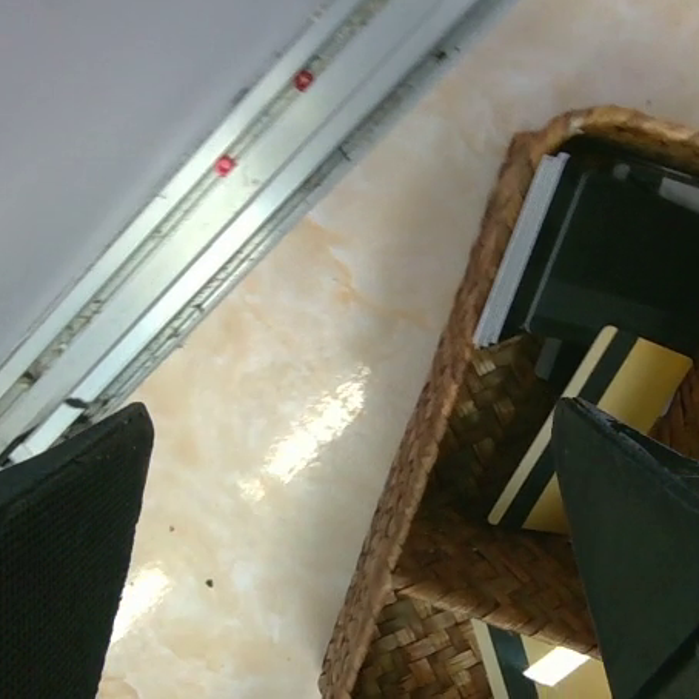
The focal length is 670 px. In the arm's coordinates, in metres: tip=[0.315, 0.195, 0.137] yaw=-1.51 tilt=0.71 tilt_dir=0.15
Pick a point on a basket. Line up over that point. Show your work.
Basket: pixel (447, 571)
Spot straight below the gripper: (380, 330)
Offset right in the image ≈ 0.025 m
Offset up in the image ≈ -0.072 m
Image right, in the arm's axes = (cos(yaw), sin(yaw)) = (cos(-1.51), sin(-1.51)) = (0.061, -0.998)
Image up, in the arm's axes = (-sin(yaw), cos(yaw)) = (0.998, 0.061)
Move = offset right × image right + offset up × image up = 0.025 × (0.061, -0.998) + (-0.072) × (0.998, 0.061) = (-0.070, -0.029) m
Goal = tip + move = (0.315, 0.195) + (-0.070, -0.029) = (0.245, 0.166) m
Distance to move = √((-0.070)² + (-0.029)²) = 0.076 m
Lined up before the move (within 0.02 m)? 0.076 ≥ 0.02, so no
